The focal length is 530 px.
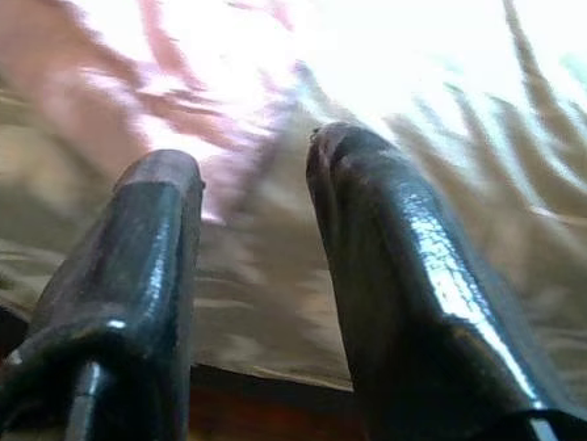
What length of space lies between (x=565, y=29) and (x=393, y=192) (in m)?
0.406

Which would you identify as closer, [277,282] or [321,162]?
[321,162]

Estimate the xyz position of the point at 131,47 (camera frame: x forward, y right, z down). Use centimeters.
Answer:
(30.5, -9.6, -10.2)

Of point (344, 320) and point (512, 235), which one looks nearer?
point (344, 320)

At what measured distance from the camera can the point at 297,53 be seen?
33.4 cm

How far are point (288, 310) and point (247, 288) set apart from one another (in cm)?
3.2

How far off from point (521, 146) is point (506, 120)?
0.021m

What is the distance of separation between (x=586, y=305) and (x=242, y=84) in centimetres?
24.1

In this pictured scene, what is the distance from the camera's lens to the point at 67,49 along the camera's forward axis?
31.1 cm

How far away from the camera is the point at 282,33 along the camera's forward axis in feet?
1.105

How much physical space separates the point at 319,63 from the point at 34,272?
259 millimetres

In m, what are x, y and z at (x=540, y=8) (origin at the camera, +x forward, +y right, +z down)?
(0.417, 0.187, -0.161)

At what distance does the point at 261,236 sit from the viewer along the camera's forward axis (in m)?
0.294

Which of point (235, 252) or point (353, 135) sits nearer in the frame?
point (353, 135)

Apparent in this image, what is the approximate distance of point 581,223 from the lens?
12.57 inches

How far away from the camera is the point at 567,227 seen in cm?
31.9

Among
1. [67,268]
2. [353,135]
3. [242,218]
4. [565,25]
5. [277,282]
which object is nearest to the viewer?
[67,268]

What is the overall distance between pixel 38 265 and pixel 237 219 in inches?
7.29

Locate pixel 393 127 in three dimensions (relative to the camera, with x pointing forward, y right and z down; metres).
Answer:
(0.331, 0.061, -0.057)

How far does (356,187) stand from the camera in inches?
2.97

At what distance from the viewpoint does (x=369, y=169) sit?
0.246 feet

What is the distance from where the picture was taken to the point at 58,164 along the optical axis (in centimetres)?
32.4

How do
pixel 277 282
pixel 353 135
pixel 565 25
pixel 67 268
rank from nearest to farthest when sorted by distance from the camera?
1. pixel 67 268
2. pixel 353 135
3. pixel 277 282
4. pixel 565 25
